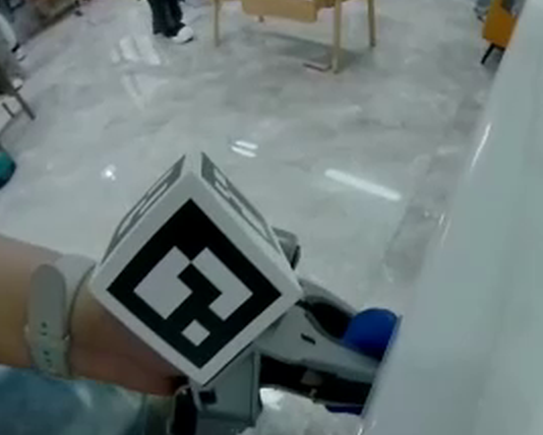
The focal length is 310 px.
Figure out whether the surface at x=334, y=49 or the surface at x=316, y=41 is nearer the camera.
Options: the surface at x=316, y=41 | the surface at x=334, y=49
the surface at x=334, y=49
What is the Euclidean distance between the surface at x=316, y=41 and the surface at x=259, y=433?
Options: 0.52 meters | 1.01 meters | 1.97 meters | 3.85 meters
1.97 meters
Camera-to-surface at x=375, y=98 range?
Options: 1.41 meters | 2.26 meters
1.41 meters
How far into the scene is the surface at x=487, y=271, counting from the camera?
Options: 0.08 meters | 0.11 meters
0.08 meters
please estimate depth for the surface at x=295, y=425
Options: 0.71 meters | 3.05 meters | 1.87 meters | 1.15 meters
0.71 meters
In the actual world, the surface at x=334, y=72 is how far from the surface at x=487, y=271?
Options: 1.72 meters | 0.96 meters
1.72 meters
